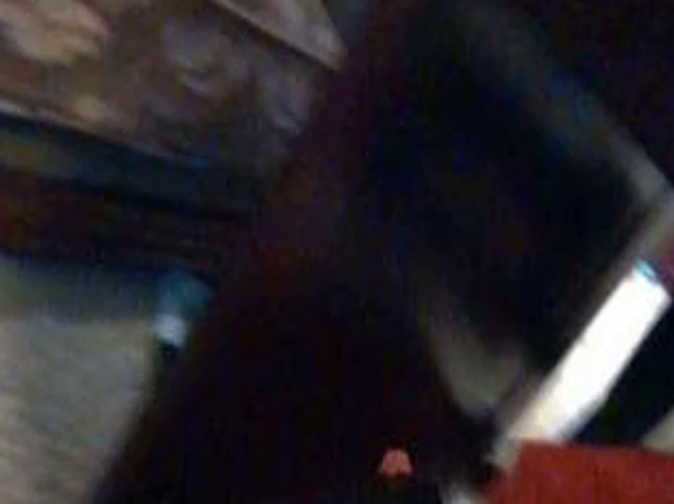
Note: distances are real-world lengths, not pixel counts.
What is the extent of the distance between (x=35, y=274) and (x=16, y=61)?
1.280 feet

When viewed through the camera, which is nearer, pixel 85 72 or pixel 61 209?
pixel 85 72

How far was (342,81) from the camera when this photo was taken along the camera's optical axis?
1.898ft

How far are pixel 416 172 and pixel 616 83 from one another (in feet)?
0.524

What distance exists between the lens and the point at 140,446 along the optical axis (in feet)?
2.169

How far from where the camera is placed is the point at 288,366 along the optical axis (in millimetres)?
602

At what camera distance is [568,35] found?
19.20 inches

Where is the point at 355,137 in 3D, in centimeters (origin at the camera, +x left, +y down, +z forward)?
(-1.6, -7.0, 57.7)

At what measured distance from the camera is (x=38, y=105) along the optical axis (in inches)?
29.09

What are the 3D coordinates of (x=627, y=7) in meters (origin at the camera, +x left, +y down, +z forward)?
(-0.194, -0.122, 0.467)

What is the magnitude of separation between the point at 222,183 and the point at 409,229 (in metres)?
0.609

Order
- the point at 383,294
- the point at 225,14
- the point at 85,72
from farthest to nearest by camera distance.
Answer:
the point at 225,14 → the point at 85,72 → the point at 383,294

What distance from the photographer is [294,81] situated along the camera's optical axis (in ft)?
3.339

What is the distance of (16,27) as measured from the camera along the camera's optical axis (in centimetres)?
69.1

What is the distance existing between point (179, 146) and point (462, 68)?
473 millimetres

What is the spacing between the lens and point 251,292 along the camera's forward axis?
61.7 cm

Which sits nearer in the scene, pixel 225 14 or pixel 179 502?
pixel 179 502

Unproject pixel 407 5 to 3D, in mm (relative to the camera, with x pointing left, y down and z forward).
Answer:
(-56, -145, 556)

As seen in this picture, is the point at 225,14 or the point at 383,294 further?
the point at 225,14

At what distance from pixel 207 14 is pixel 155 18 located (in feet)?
0.244

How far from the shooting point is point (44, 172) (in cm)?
92.0

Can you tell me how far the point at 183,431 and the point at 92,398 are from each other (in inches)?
14.79

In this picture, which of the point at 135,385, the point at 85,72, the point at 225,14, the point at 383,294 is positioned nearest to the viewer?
the point at 383,294
